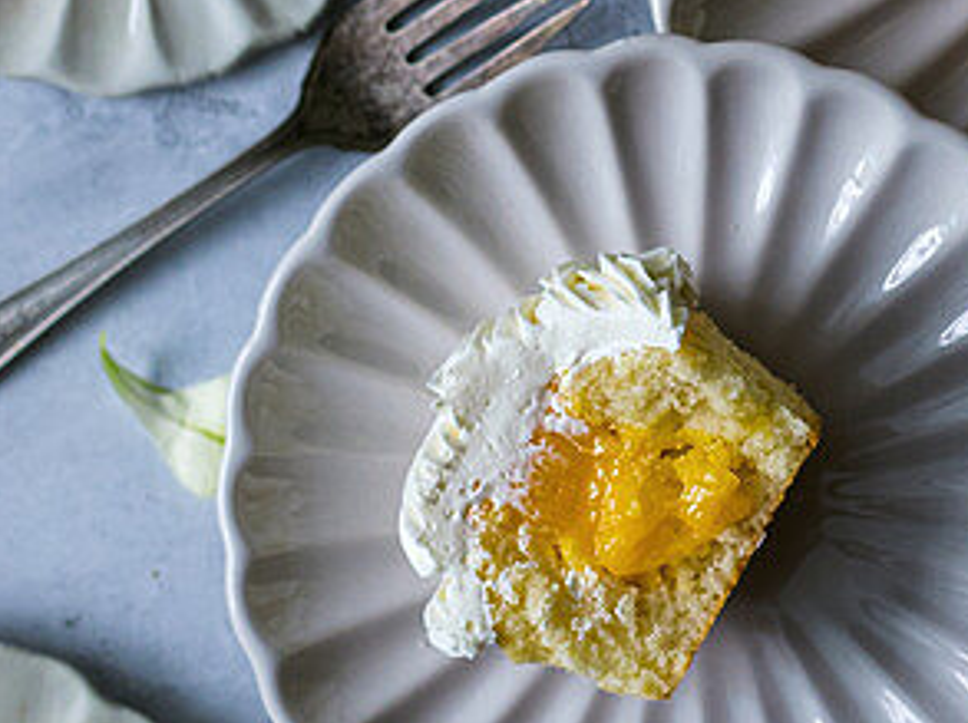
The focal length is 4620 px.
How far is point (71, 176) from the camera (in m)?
0.788
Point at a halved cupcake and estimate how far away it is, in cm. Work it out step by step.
Location: (599, 477)
Edge pixels: (517, 655), (688, 269)
Size in the image = sqrt((688 - 517)^2 + (655 - 269)^2) = 422 px
True size ≈ 6.6 cm
Depth = focal length * true size / size in the image = 4620 * 6.6 / 422 = 72.3 cm
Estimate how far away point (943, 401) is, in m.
0.742
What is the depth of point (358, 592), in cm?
74.2
